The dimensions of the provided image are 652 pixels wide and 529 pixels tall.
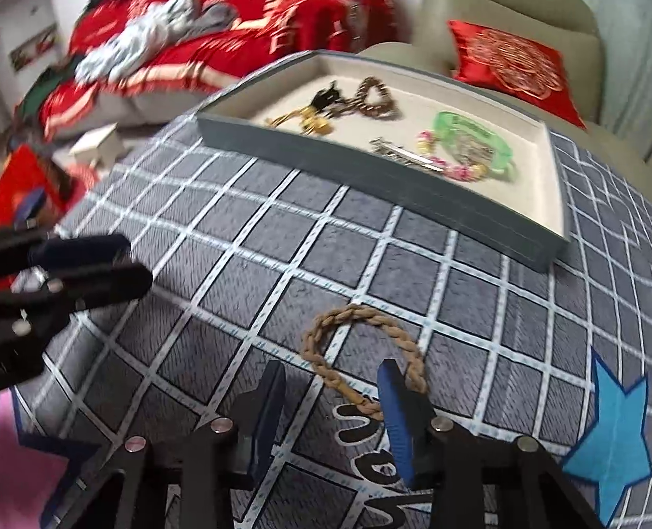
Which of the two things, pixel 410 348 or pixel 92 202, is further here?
pixel 92 202

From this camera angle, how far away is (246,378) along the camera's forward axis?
0.13 metres

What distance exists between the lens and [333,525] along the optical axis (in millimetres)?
89

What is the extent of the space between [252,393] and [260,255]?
0.09 m

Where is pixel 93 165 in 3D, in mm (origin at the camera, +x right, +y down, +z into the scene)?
(-1242, -573, 1176)

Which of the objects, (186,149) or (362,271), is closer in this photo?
(362,271)

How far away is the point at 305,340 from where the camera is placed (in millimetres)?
138

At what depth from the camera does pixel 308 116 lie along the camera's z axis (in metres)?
0.24

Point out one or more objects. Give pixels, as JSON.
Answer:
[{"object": "braided bracelet", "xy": [362, 346]}]

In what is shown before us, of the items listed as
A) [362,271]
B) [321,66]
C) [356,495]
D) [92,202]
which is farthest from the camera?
[321,66]

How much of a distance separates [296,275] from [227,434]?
100mm

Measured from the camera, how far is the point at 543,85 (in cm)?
55.9

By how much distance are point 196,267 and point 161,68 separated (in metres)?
1.21

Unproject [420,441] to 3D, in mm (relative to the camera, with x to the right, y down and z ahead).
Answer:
(25, 47, 66)

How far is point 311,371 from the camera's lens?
0.13m

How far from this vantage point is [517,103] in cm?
56.2

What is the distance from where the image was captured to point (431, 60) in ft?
2.15

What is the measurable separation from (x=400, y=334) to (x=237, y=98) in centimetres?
25.3
